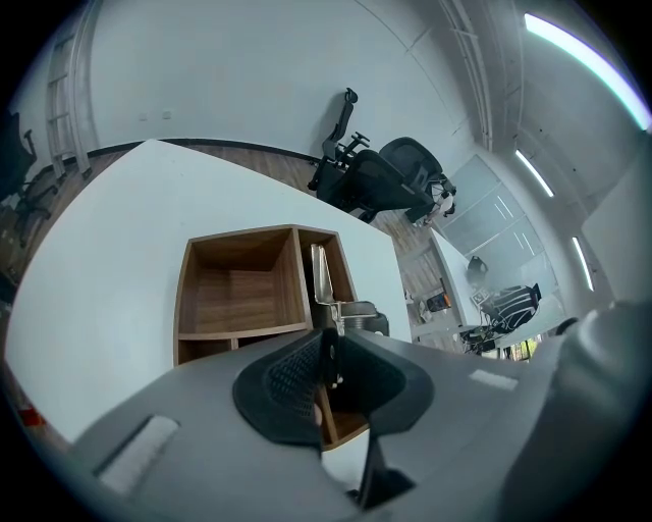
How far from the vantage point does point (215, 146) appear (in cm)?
318.3

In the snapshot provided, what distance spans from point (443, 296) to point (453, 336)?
159.9 centimetres

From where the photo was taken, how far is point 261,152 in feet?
12.954

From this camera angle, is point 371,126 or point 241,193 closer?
point 241,193

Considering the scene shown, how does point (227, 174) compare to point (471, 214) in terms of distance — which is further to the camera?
point (471, 214)

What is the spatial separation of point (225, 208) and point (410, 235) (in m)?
6.243

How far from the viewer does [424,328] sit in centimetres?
155.1

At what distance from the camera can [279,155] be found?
4279 mm

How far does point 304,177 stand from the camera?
4.232 meters

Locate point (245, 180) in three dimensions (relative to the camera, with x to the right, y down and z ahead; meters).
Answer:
(-0.346, -0.312, 0.512)

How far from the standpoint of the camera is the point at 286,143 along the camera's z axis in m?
4.299

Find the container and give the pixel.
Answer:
(239, 296)

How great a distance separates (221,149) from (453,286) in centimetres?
594.0

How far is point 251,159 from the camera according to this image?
3.577 m

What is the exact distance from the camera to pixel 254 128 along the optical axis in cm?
346.1

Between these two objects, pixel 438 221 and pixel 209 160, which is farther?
pixel 438 221

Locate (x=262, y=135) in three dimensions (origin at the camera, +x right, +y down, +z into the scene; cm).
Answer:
(-221.4, -390.4, 373.1)

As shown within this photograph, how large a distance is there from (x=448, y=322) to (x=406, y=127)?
774.2 centimetres
